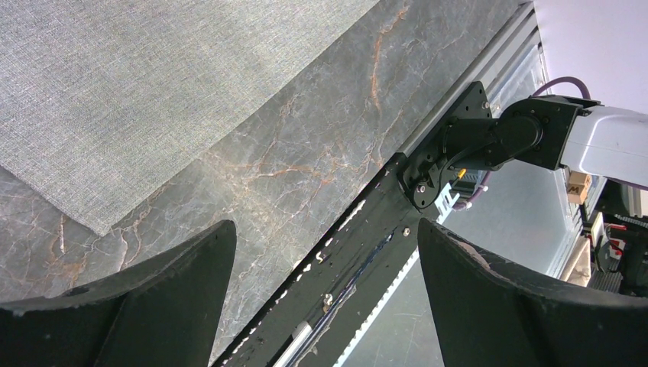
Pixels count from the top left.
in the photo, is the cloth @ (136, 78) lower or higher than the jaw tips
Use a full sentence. The cloth @ (136, 78) is higher in the photo.
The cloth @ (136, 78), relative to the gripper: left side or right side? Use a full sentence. From the hand's current position, the cloth @ (136, 78) is to the left.
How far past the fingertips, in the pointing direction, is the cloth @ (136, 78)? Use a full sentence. In the pointing direction, the distance still to close between the jaws and the cloth @ (136, 78) is 114 millimetres.
